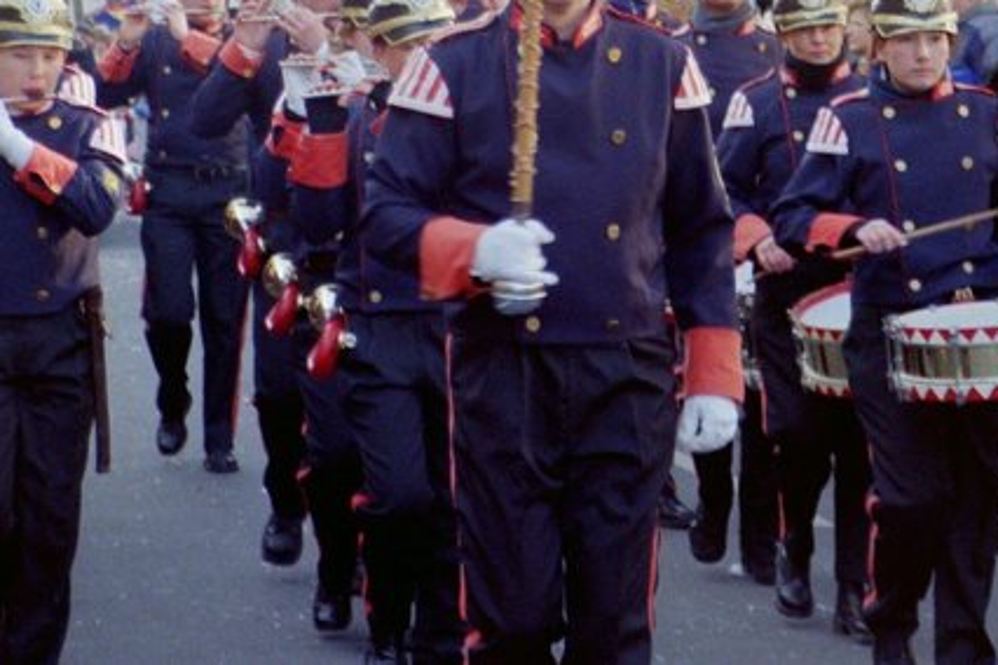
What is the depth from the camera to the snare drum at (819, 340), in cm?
836.7
